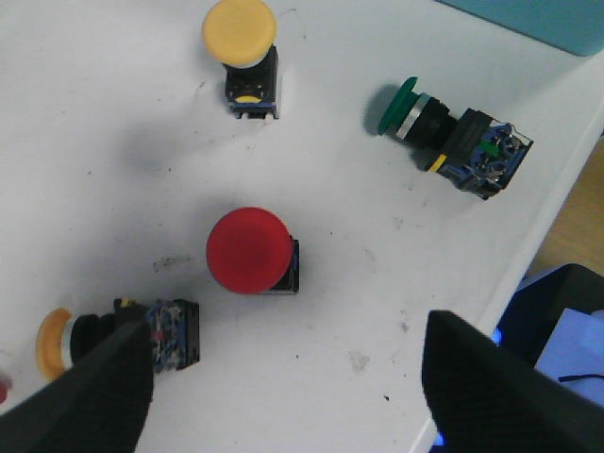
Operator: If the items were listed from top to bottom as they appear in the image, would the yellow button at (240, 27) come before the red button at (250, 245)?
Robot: yes
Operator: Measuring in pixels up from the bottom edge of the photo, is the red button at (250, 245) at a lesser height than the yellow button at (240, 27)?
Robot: yes
